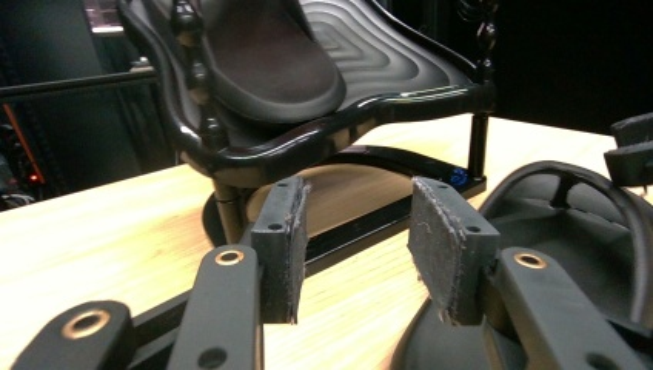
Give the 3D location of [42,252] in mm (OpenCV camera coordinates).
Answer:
(-279, 65, 325)

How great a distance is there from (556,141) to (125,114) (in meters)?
1.552

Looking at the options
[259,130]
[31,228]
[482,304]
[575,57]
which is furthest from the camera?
[575,57]

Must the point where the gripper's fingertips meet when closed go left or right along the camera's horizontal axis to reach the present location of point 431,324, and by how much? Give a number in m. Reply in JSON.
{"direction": "right", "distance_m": 0.052}

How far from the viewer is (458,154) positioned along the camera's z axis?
1.437 ft

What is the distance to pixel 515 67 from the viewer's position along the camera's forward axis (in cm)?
130.0

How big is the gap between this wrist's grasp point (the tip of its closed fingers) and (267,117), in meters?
0.116

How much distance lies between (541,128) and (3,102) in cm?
121.5

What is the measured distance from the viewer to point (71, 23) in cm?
132.2

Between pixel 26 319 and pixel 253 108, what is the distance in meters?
0.228

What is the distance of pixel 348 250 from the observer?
26.7cm

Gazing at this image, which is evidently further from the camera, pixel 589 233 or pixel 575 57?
pixel 575 57

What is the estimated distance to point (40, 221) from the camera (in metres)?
0.390

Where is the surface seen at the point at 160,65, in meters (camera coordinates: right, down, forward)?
(-0.124, -0.090, 0.249)

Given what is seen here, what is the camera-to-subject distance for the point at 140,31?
27.8cm

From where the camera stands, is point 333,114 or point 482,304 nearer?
point 482,304

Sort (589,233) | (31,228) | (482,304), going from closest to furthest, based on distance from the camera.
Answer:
(482,304) → (589,233) → (31,228)

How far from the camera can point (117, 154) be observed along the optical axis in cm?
152.1

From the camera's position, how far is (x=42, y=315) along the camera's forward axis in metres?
0.244

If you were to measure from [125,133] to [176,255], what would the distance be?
1.407 meters

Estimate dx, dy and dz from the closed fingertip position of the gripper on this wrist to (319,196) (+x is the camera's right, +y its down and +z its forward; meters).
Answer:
(-0.018, 0.005, 0.258)

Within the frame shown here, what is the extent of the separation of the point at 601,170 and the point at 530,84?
107.5cm

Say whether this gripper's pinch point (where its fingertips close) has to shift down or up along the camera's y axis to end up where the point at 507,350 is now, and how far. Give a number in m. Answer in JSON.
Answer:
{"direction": "down", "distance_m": 0.024}

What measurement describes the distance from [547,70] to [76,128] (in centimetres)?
199.1

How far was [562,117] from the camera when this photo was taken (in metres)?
1.163

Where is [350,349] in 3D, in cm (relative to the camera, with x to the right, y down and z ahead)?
(1.3, 9.4, 19.2)

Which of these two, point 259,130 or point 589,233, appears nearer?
point 259,130
